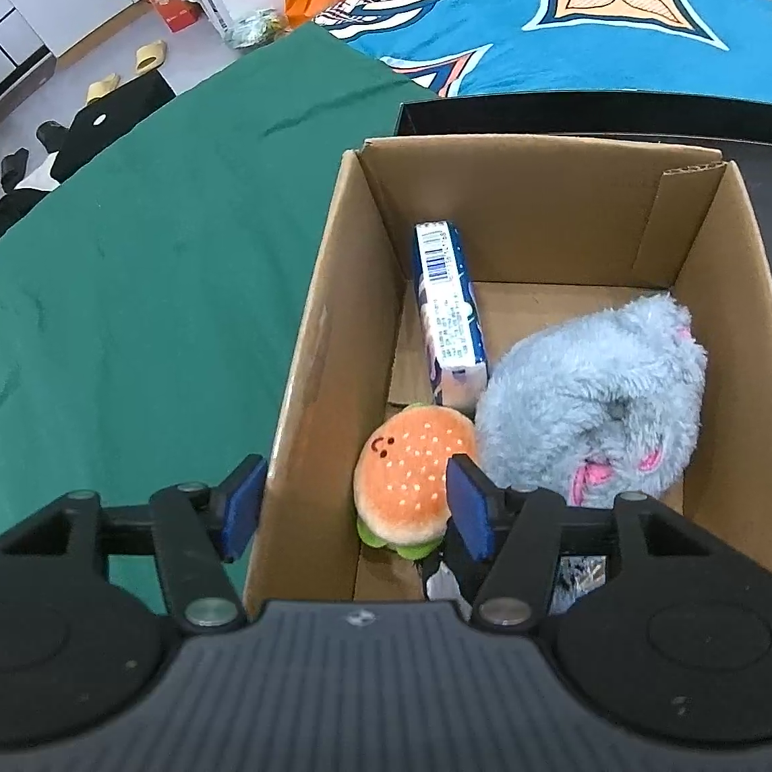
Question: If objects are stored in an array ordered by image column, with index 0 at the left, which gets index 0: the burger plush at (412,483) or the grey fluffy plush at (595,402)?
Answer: The burger plush.

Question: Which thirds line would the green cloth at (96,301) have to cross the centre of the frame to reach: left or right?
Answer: Right.

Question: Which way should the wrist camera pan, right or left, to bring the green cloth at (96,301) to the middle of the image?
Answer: Left.

